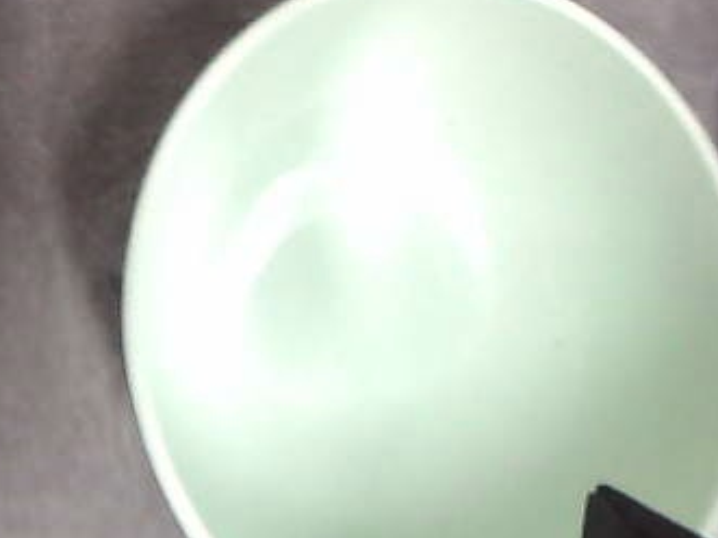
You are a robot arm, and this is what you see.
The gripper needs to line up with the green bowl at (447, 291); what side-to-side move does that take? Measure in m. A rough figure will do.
0.05 to the right
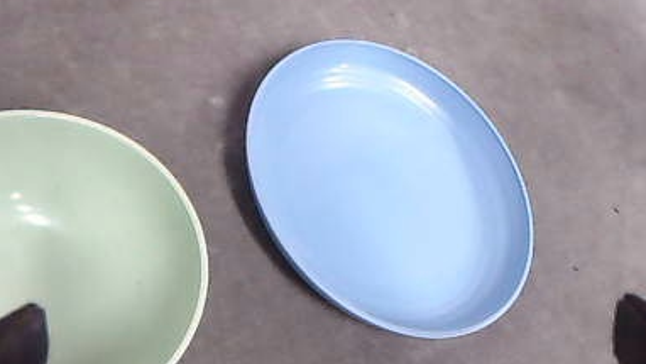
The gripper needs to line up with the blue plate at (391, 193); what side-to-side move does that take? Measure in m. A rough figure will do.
0.03 to the right
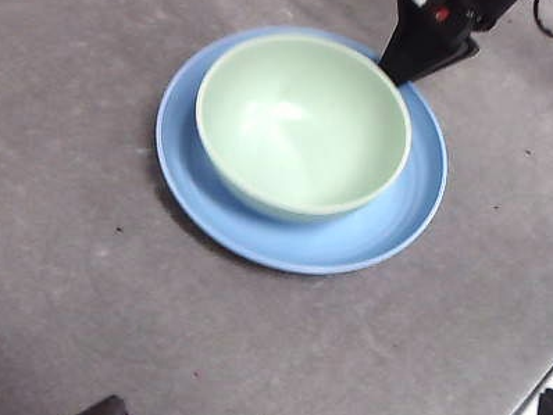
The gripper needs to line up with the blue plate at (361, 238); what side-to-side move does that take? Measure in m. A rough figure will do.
0.02 to the right
